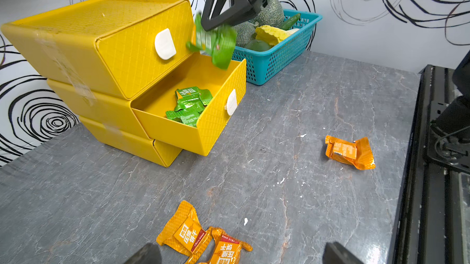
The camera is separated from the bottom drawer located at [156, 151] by 0.318 metres.
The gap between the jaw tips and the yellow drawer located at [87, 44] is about 0.260 metres.
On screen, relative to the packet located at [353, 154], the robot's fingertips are lower.
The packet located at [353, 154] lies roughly 0.326 metres from the fingertips.
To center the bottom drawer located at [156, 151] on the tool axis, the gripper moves 0.153 metres left and 0.057 metres down.
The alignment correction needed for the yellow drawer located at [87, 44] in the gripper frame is 0.174 metres left and 0.099 metres up.
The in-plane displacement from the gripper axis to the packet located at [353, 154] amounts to 0.216 metres right and 0.071 metres down.
